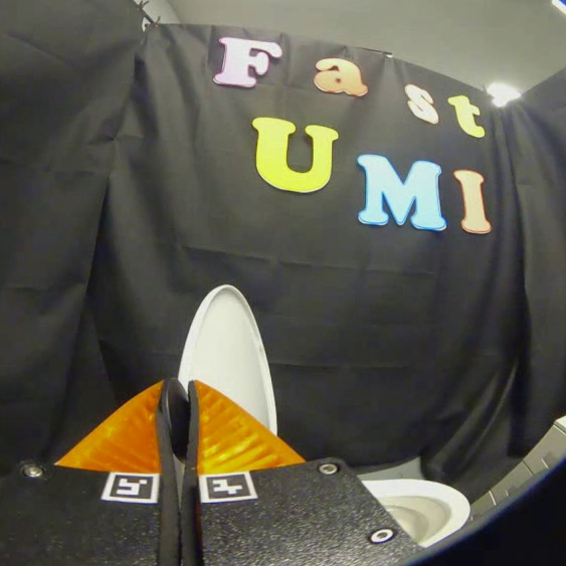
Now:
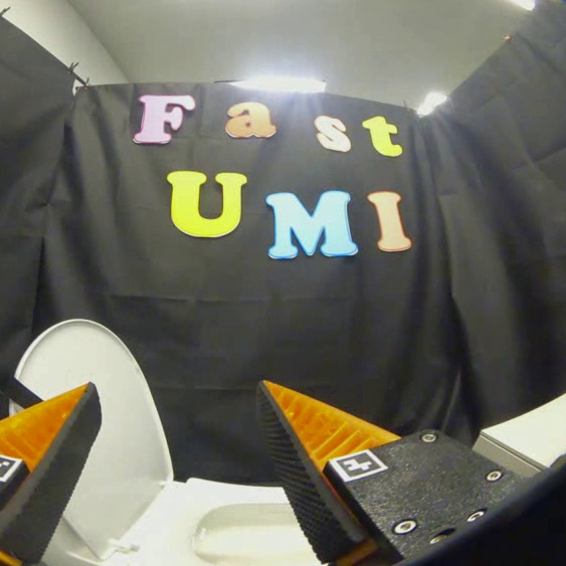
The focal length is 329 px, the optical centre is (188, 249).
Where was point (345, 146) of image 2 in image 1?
[433, 118]
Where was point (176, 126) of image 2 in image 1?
[261, 71]
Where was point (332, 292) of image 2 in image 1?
[418, 267]
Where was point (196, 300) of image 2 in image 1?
[280, 261]
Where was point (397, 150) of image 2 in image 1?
[480, 132]
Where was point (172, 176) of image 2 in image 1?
[258, 121]
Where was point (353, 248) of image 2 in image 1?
[442, 224]
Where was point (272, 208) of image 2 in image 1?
[364, 169]
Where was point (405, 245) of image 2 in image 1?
[486, 229]
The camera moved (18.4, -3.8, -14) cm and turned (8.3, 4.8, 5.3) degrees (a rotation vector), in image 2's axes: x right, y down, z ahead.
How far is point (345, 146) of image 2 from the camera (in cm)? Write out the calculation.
In image 1: (433, 118)
Lens distortion: too large to triangulate
Depth by eye: about 135.2 cm
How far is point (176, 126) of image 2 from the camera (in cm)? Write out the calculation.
In image 1: (261, 71)
Lens distortion: too large to triangulate
Depth by eye: about 141.3 cm
